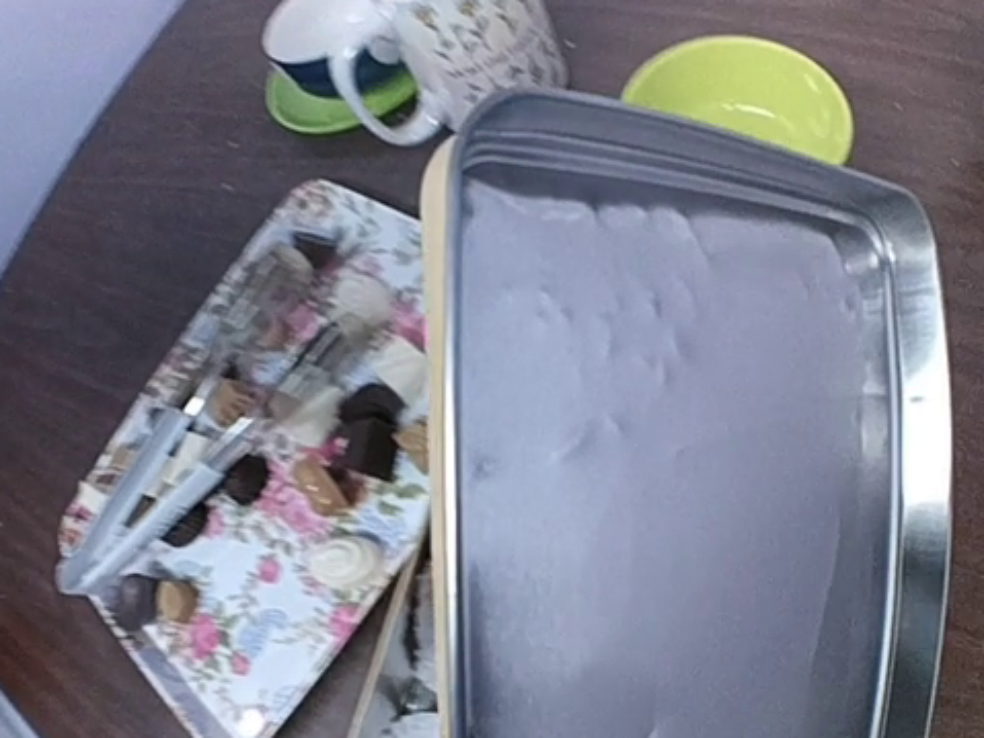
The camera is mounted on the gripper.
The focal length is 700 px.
Could the gripper sweep through the whole left half of the photo and hit the part of the tray @ (x=235, y=671)? Format: JSON
Answer: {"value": "yes"}
Moving the tray @ (x=235, y=671) the greatest distance sideways to touch a side border, which border, left or right, would it touch? Format: JSON
Answer: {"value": "right"}
